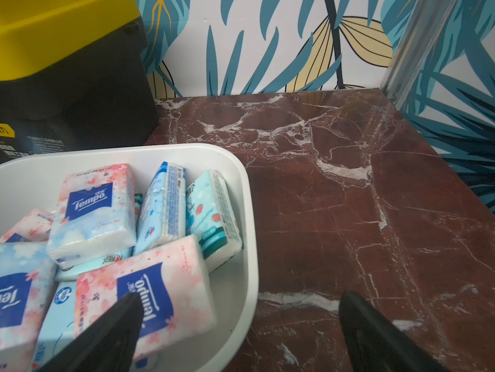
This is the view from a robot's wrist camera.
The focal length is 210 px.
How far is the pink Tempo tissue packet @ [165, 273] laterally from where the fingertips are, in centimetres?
Left: 4.6 cm

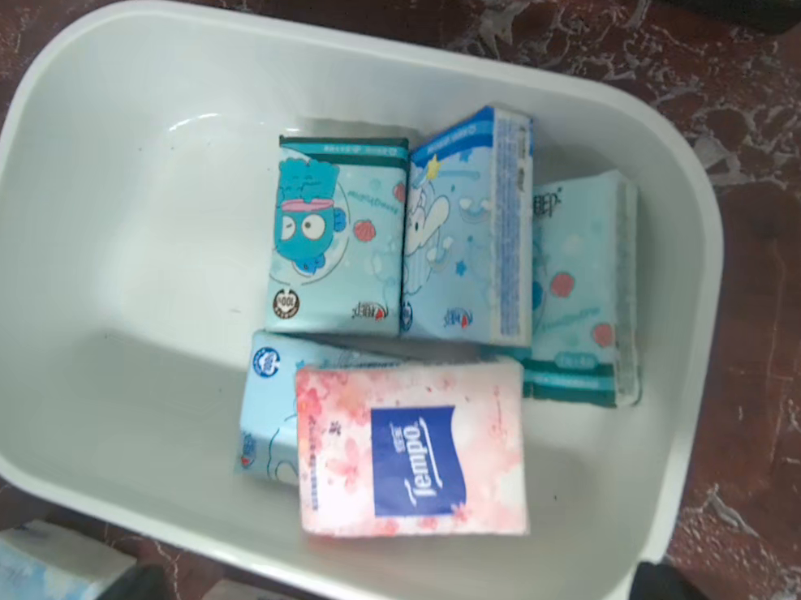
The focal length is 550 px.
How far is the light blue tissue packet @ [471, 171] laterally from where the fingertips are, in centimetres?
Right: 2.4 cm

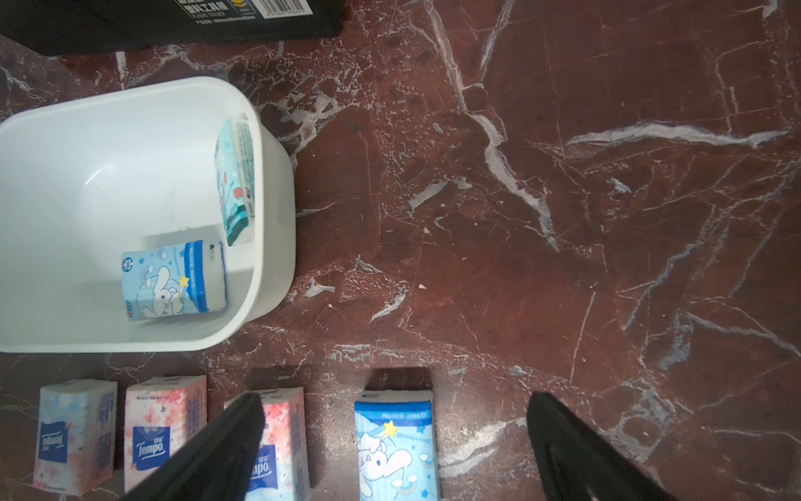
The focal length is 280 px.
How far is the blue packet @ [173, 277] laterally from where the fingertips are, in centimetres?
Left: 16.9 cm

